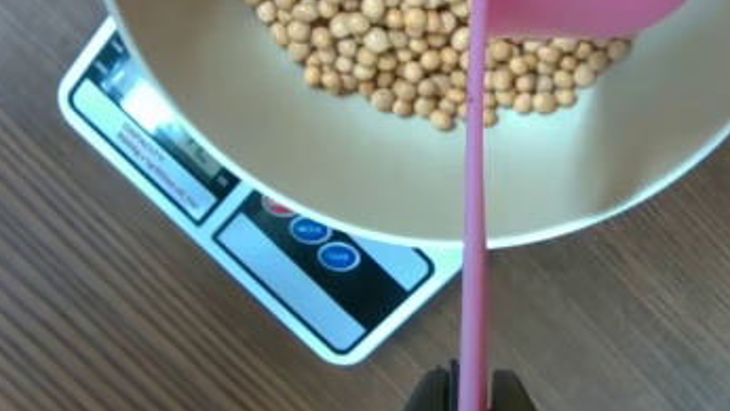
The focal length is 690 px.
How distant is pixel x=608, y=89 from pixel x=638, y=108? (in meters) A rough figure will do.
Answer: 0.02 meters.
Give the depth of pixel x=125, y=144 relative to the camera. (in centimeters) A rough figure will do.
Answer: 27 centimeters.
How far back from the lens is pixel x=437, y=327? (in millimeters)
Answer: 275 millimeters.
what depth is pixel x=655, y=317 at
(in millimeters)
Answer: 256 millimeters.
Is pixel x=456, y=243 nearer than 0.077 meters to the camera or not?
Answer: No.
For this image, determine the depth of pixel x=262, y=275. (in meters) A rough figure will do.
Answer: 0.27 meters.
